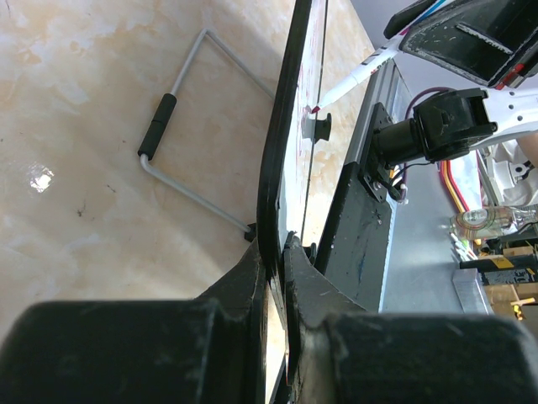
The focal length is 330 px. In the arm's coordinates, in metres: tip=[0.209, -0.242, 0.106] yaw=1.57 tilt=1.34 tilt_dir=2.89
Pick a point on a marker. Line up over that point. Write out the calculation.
Marker: at (389, 50)
Going straight down, the gripper lands at: (166, 269)
Offset right in the image ≈ 0.057 m
Offset up in the image ≈ 0.126 m
Image right, in the arm's axes = (cos(yaw), sin(yaw)) = (cos(1.57), sin(1.57)) = (0.001, 1.000)
Image up, in the arm's axes = (-sin(yaw), cos(yaw)) = (-1.000, 0.001)
Move = offset right × image right + offset up × image up = 0.057 × (0.001, 1.000) + 0.126 × (-1.000, 0.001) = (-0.126, 0.057) m
New position = tip + move = (0.209, -0.242) + (-0.126, 0.057) = (0.083, -0.185) m
Length of the move = √((-0.126)² + 0.057²) = 0.138 m
Lined up before the move (within 0.02 m)? 0.138 ≥ 0.02, so no
